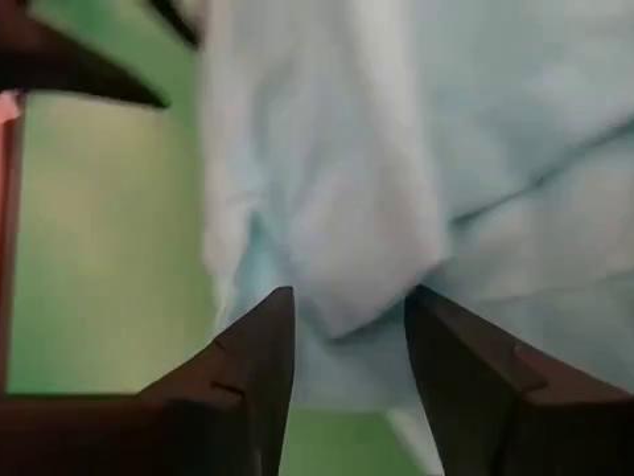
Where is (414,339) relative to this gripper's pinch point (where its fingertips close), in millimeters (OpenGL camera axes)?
(14, -5, 10)

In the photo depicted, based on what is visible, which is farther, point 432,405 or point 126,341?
point 126,341

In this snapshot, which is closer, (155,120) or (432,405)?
(432,405)

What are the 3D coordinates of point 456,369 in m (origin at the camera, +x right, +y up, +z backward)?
(0.025, -0.024, -0.078)

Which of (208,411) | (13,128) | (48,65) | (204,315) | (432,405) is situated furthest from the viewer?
(13,128)

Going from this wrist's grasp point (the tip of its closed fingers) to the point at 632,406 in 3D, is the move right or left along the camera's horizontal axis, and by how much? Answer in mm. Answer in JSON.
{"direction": "right", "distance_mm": 22}

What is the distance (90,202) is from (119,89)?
127 mm

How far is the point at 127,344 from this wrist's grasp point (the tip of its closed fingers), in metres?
0.17

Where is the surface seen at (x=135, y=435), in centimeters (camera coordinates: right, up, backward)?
(-1.5, -1.6, -3.4)

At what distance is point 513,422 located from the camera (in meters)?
0.06

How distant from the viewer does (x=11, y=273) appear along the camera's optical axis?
28.0 cm

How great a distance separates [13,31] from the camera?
13.4cm

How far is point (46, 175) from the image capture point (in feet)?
0.92

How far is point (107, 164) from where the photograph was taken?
0.26 meters

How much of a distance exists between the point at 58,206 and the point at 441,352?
0.892 feet

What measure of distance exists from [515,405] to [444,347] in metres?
0.02

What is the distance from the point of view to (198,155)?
236 mm

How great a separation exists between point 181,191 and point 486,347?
0.20 m

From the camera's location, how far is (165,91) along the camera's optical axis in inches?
9.92

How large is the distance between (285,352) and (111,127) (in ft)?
0.78

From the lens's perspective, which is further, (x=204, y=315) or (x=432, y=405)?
(x=204, y=315)

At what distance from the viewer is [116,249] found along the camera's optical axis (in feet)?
0.81

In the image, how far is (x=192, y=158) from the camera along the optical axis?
0.24m

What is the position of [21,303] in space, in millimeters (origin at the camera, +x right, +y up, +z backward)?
(-192, -42, -272)

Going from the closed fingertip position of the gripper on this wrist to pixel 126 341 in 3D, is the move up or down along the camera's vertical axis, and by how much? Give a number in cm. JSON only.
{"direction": "down", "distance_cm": 3.9}

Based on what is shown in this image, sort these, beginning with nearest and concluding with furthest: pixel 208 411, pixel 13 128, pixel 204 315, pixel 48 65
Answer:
pixel 208 411, pixel 48 65, pixel 204 315, pixel 13 128

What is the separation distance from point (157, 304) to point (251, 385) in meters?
0.19
